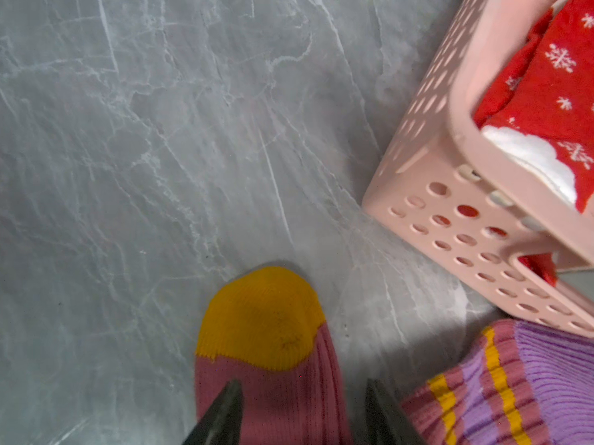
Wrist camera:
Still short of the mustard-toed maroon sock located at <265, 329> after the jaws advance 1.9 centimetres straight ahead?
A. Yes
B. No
A

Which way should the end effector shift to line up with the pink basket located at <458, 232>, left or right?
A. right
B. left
A

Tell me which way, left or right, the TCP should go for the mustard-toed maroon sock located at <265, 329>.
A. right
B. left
B

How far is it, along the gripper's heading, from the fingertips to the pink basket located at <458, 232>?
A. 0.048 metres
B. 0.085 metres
A

